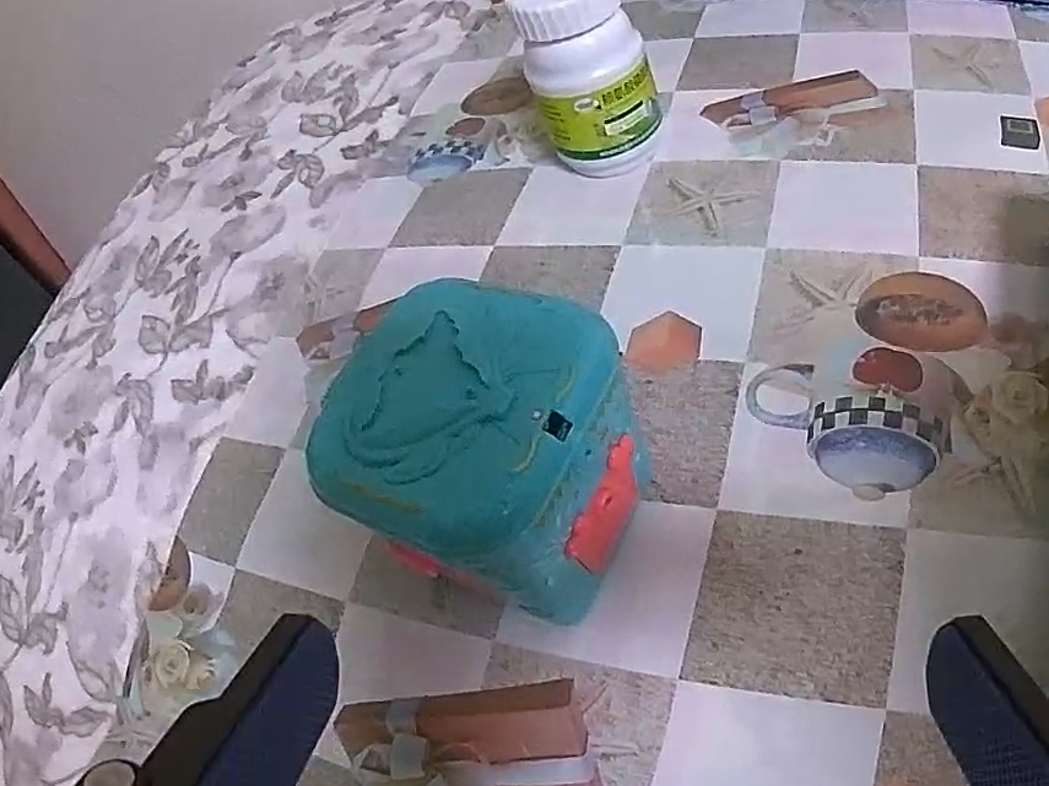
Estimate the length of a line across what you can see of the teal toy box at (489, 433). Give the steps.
Real size ≈ 10.2 cm
Edge pixels: (338, 373), (638, 493)
Size in the image = √((638 − 338)² + (493 − 373)²) = 323 px
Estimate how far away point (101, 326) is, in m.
0.44
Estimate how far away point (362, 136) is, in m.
0.46
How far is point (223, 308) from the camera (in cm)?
40.1
